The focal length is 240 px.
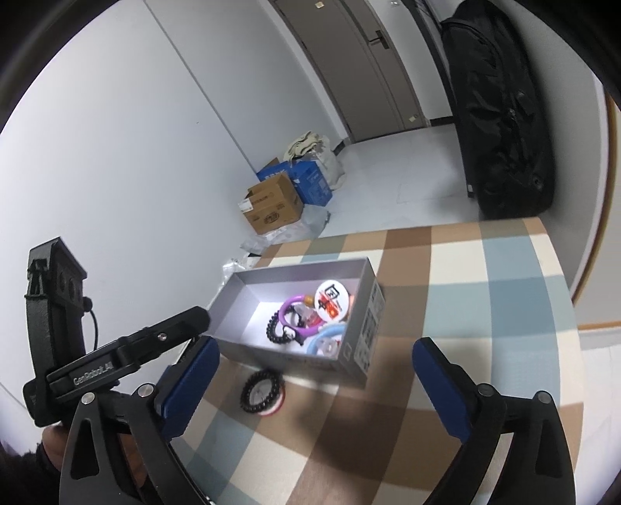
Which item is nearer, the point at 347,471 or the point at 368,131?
the point at 347,471

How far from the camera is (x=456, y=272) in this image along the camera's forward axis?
21.6 centimetres

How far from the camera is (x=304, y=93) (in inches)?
69.48

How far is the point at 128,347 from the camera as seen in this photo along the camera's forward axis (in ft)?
0.288

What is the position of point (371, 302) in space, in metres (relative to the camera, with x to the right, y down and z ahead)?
(0.046, 0.028, 0.200)

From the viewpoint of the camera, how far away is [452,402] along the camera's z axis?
0.211ft

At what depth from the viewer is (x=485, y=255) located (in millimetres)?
209

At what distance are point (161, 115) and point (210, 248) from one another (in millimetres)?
738

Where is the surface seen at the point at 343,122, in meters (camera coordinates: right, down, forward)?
(0.275, -1.538, 2.146)

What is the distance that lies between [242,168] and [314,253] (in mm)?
1132

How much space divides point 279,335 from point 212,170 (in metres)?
1.123

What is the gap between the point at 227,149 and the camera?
1.150m

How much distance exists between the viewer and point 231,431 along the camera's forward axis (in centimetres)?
19.2

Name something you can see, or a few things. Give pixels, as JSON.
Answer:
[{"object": "coil hair tie", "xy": [262, 392]}]

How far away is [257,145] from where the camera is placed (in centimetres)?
133.3

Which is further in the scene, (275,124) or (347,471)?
(275,124)

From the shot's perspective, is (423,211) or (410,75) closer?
(423,211)

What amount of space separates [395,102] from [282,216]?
1737 millimetres
